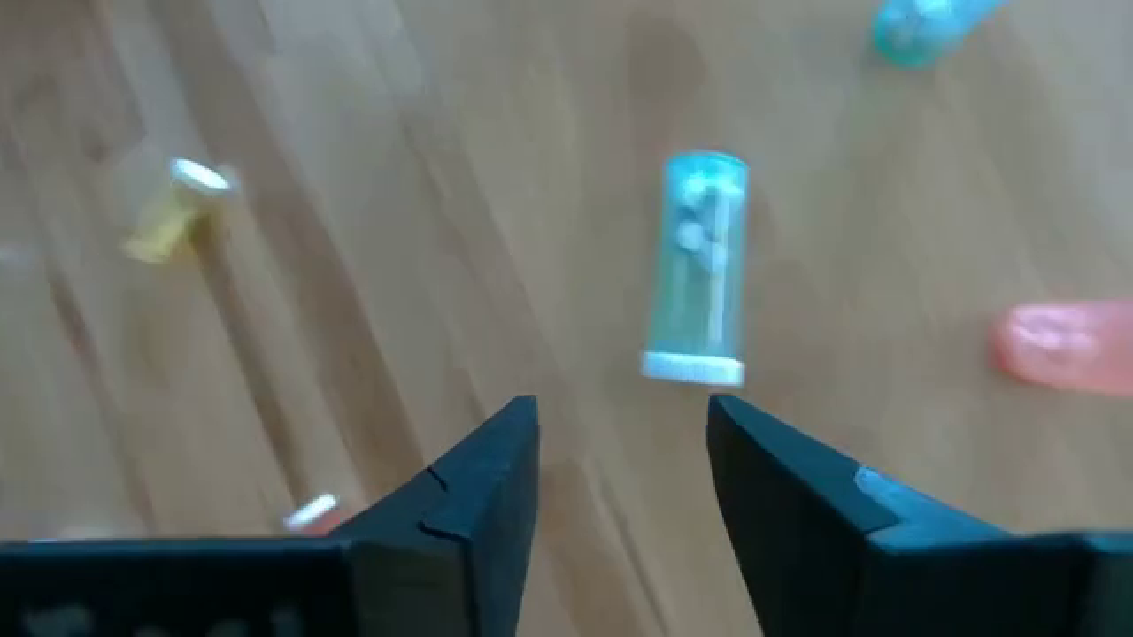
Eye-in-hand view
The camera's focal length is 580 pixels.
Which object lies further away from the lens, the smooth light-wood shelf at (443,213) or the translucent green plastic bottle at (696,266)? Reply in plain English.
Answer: Of the smooth light-wood shelf at (443,213) and the translucent green plastic bottle at (696,266), the more distant from the viewpoint is the smooth light-wood shelf.
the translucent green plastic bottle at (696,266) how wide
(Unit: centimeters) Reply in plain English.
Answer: The physical width of the translucent green plastic bottle at (696,266) comes out to 2.6 cm.
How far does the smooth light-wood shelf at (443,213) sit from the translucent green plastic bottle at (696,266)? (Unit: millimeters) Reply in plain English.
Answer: The straight-line distance between the translucent green plastic bottle at (696,266) and the smooth light-wood shelf at (443,213) is 205 mm.
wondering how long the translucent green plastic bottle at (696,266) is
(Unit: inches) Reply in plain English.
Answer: Tip to tip, the translucent green plastic bottle at (696,266) measures about 2.7 in.
